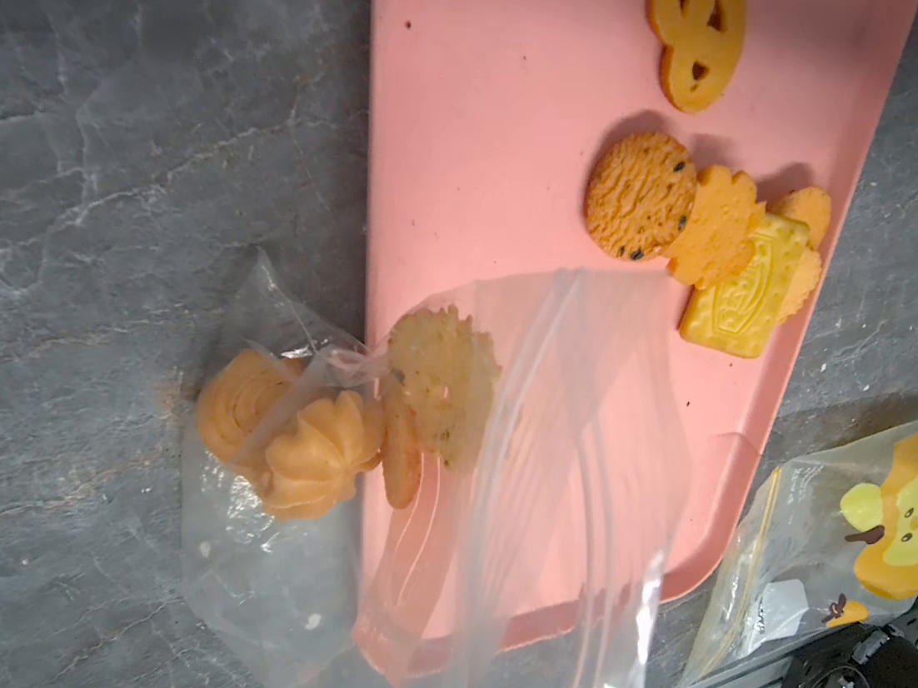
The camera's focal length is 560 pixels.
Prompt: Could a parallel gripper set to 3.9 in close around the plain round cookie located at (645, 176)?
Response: yes

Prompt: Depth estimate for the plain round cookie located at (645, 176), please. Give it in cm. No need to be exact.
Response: 20 cm

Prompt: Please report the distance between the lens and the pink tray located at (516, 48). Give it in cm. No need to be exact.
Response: 18 cm

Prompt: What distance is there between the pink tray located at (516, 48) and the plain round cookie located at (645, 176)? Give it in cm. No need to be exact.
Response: 6 cm

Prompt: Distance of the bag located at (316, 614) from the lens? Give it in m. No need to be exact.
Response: 0.24 m

